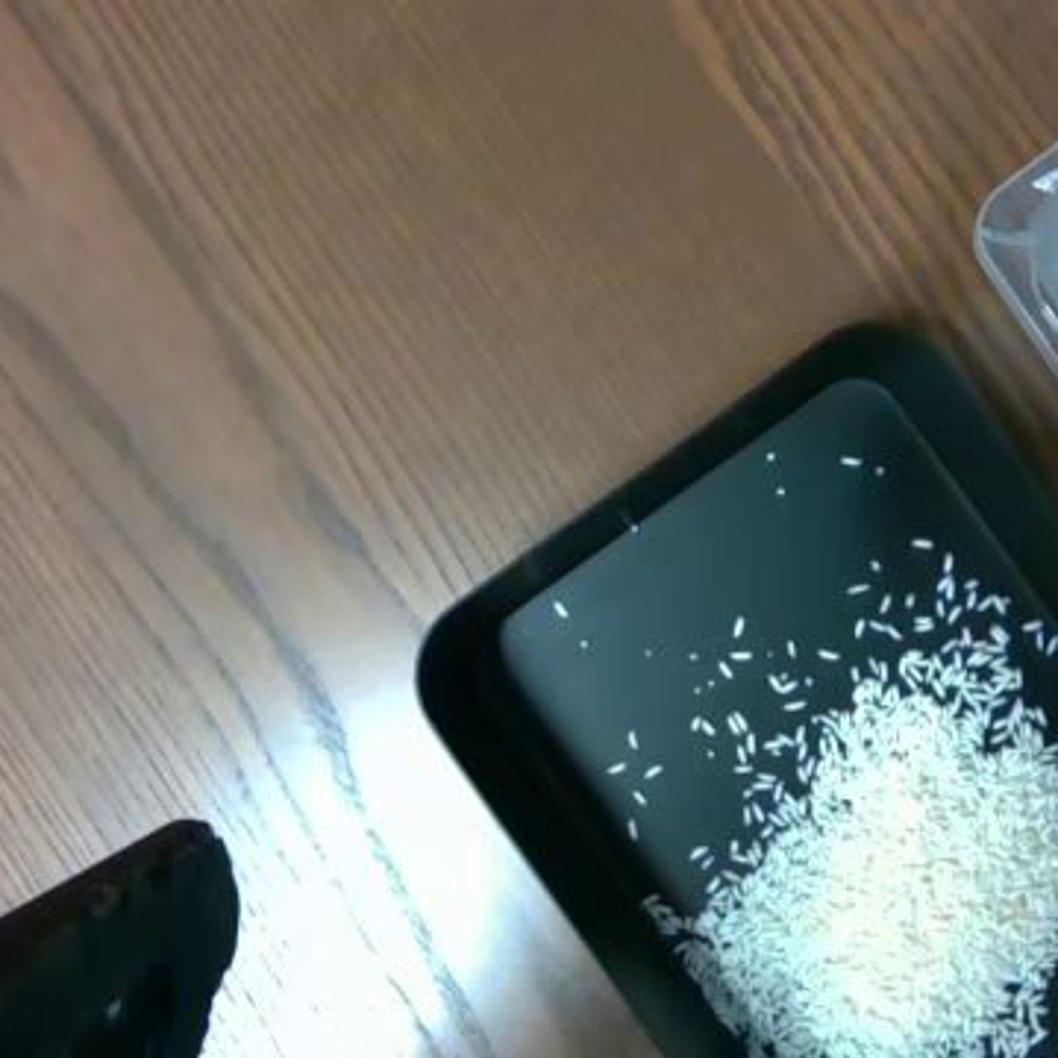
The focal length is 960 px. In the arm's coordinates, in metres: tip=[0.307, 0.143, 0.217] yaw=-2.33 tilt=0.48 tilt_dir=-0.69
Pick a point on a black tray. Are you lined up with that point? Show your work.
Black tray: pixel (574, 656)
Spot straight below the gripper: (669, 649)
Error right in the picture ≈ -0.032 m
Error up in the picture ≈ -0.003 m
Picture right, in the arm's axes = (cos(yaw), sin(yaw)) = (cos(-2.33), sin(-2.33)) = (-0.688, -0.725)
Picture up, in the arm's axes = (-sin(yaw), cos(yaw)) = (0.725, -0.688)
Move = error right × picture right + error up × picture up = -0.032 × (-0.688, -0.725) + (-0.003) × (0.725, -0.688) = (0.020, 0.025) m
Goal = tip + move = (0.307, 0.143) + (0.020, 0.025) = (0.327, 0.168) m
Length of the move = √(0.020² + 0.025²) = 0.032 m
Lined up (within 0.02 m)? 0.032 ≥ 0.02, so no
